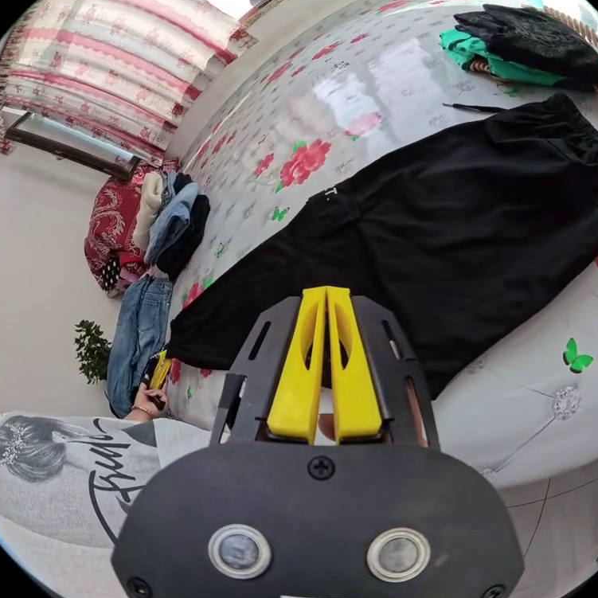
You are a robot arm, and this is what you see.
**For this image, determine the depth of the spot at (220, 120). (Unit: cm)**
Maybe 128.5 cm.

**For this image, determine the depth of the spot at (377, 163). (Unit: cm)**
Maybe 27.8 cm.

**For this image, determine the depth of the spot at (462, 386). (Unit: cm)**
Maybe 18.1 cm.

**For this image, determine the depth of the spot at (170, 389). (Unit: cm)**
Maybe 68.2 cm.

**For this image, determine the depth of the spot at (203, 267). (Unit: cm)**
Maybe 67.6 cm.

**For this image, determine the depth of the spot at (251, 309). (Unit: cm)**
Maybe 43.1 cm.

